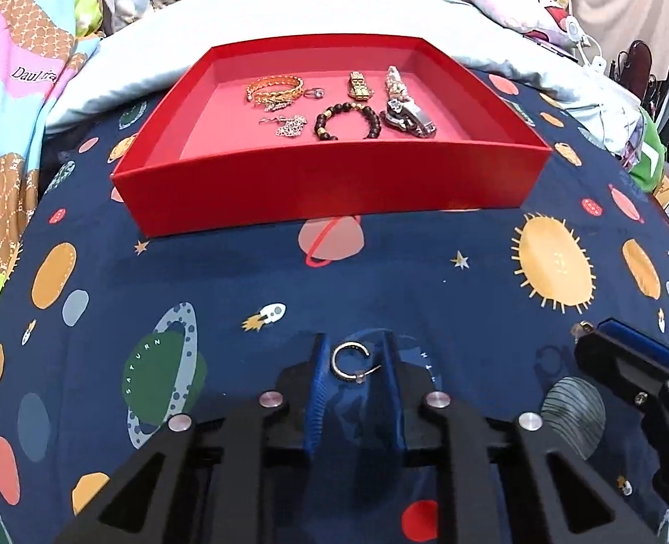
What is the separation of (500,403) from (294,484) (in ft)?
0.312

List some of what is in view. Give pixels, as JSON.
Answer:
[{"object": "silver hoop", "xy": [350, 362]}]

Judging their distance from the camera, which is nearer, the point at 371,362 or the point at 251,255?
the point at 371,362

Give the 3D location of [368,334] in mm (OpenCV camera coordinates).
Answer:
(15, 28, 133)

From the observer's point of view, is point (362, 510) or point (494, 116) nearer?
point (362, 510)

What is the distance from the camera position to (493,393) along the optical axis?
4.58 inches

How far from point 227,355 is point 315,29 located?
0.414 m

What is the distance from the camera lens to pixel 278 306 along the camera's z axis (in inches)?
5.50

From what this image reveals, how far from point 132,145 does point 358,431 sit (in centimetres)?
18.4

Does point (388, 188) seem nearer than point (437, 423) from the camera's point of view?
No

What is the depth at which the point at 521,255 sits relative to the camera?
156 mm

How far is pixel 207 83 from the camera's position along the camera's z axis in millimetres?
250

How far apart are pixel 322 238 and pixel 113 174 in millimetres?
119

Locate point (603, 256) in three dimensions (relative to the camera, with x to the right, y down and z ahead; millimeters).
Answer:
(193, -10, 156)

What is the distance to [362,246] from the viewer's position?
15.9 centimetres

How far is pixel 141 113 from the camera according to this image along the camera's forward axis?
0.883 ft

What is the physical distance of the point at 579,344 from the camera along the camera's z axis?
0.093 meters

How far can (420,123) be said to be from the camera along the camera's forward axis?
20.4 centimetres
